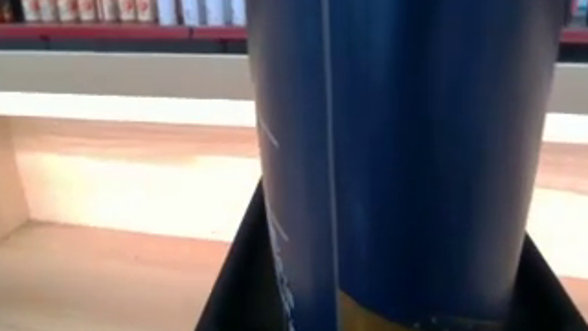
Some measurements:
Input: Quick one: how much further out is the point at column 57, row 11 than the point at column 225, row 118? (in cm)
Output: The point at column 57, row 11 is farther by 167.7cm.
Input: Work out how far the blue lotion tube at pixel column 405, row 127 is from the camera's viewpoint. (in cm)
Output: Its depth is about 5.1cm.
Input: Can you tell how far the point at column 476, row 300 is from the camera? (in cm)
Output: 6.1cm, roughly.
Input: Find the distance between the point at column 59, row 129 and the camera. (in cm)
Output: Its depth is about 59.1cm.
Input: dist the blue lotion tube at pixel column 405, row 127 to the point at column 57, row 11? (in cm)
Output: Around 226.0cm, point to point.
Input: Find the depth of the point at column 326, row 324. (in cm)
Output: 6.3cm.
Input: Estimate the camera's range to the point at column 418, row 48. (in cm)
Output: I'd say 4.8cm.
